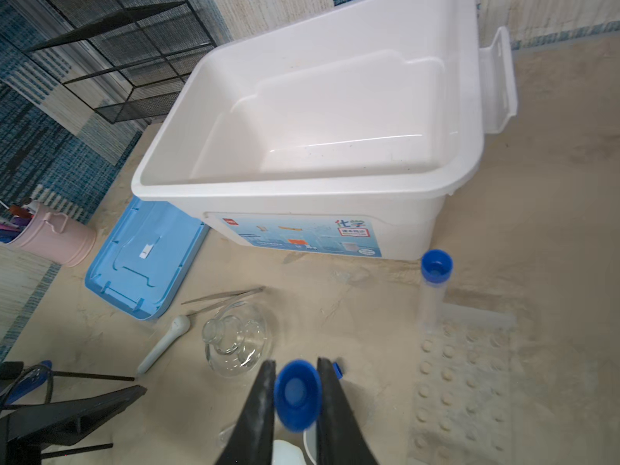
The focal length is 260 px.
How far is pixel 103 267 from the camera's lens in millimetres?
500

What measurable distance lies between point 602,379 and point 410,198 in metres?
0.226

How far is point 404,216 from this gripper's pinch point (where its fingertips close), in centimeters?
15.5

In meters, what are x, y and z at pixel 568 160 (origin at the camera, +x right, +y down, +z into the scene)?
(0.287, -0.076, 0.308)

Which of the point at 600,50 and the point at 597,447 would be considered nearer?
the point at 597,447

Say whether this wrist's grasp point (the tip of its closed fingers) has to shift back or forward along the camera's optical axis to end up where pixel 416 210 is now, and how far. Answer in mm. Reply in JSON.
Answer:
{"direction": "forward", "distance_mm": 107}

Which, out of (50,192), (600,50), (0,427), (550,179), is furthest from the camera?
(50,192)

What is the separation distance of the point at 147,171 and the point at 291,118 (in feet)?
0.737

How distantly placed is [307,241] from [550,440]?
0.844 ft

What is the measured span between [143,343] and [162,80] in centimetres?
57.1

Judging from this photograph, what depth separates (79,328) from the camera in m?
0.459

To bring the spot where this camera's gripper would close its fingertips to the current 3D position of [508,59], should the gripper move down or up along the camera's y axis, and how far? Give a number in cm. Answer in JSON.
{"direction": "up", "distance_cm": 17.0}

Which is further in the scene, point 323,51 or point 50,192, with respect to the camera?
point 50,192

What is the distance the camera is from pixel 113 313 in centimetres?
44.5

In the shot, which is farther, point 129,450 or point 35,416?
point 129,450

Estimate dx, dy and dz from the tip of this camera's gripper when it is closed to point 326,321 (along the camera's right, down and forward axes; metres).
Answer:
(0.025, 0.050, 0.222)

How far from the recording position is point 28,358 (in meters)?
0.470

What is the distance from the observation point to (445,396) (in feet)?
0.824

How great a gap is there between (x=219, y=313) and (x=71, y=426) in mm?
178

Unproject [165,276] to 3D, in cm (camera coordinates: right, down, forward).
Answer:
(-24.7, 6.9, 43.2)

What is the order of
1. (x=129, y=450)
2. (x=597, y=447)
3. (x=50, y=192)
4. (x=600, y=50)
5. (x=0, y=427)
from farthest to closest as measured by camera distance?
(x=50, y=192) > (x=600, y=50) > (x=129, y=450) > (x=597, y=447) > (x=0, y=427)

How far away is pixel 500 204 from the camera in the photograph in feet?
1.018

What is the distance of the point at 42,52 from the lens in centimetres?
56.7

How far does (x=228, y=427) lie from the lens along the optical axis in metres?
0.300

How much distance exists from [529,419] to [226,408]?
0.297 meters

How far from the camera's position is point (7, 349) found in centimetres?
55.0

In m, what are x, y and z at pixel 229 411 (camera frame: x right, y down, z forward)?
(-0.096, 0.198, 0.307)
